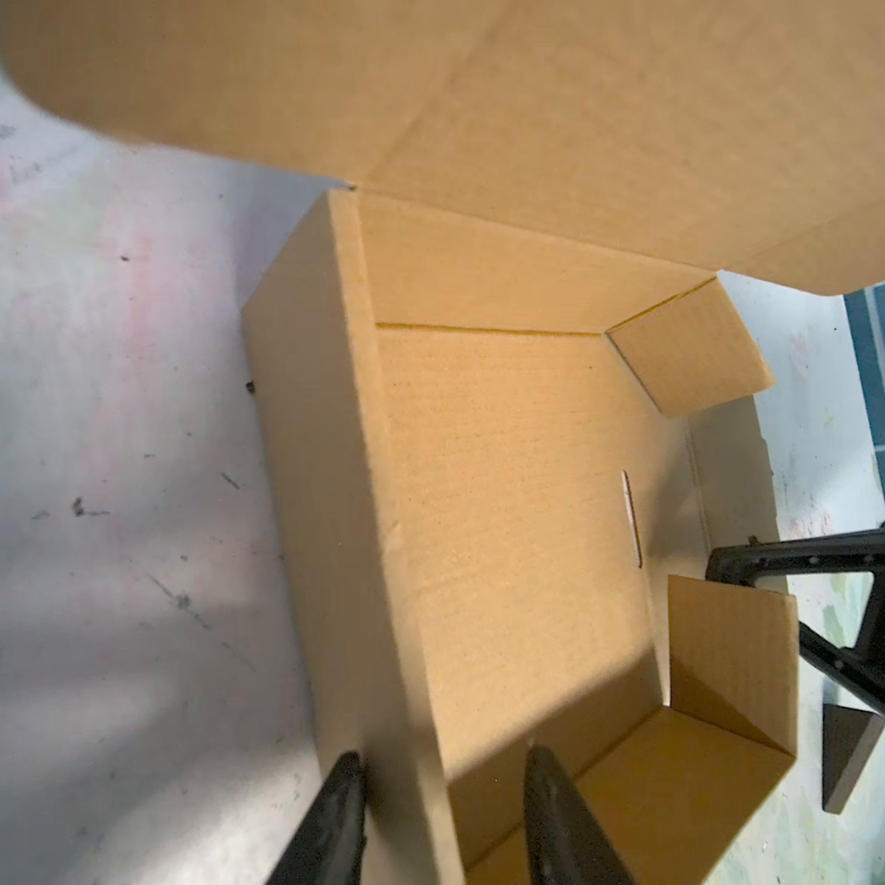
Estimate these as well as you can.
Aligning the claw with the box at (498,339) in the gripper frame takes 18 mm to the right and 50 mm up.
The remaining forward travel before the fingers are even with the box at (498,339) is 108 mm.
